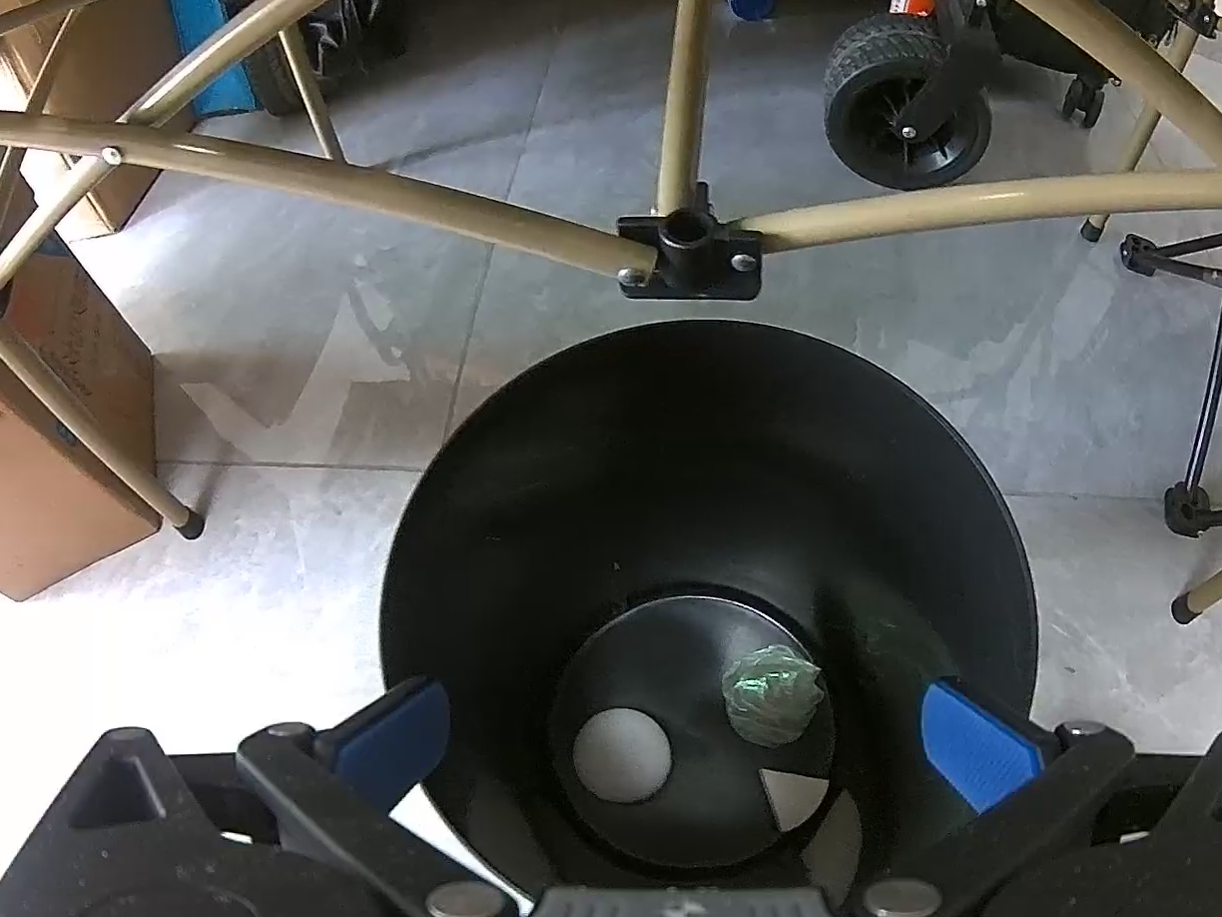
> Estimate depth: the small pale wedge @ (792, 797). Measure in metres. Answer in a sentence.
The depth is 0.433 meters.
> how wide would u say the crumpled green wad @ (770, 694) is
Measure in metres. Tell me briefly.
Something like 0.062 meters.
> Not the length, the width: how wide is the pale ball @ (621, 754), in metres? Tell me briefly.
About 0.061 meters, judging by the image.
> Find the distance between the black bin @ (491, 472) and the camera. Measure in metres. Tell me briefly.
Somewhere near 0.272 meters.
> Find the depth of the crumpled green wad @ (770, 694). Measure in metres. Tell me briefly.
About 0.438 meters from the camera.
